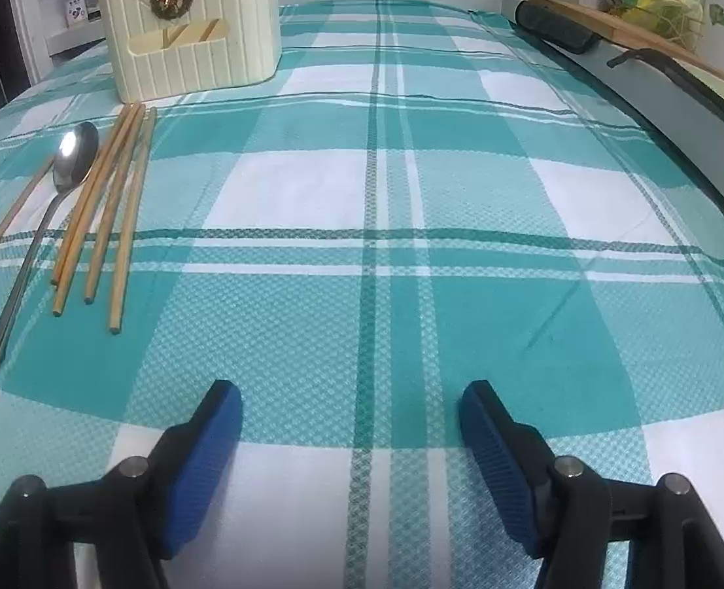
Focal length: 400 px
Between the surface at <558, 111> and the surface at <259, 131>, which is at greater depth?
The surface at <558, 111>.
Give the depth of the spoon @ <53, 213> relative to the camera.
About 18.5 centimetres.
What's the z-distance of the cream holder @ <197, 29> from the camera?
About 26.3 centimetres.
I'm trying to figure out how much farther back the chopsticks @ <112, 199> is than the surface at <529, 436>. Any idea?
About 10.5 centimetres.
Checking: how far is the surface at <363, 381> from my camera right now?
About 12.5 centimetres.
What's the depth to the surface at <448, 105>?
About 27.5 centimetres.
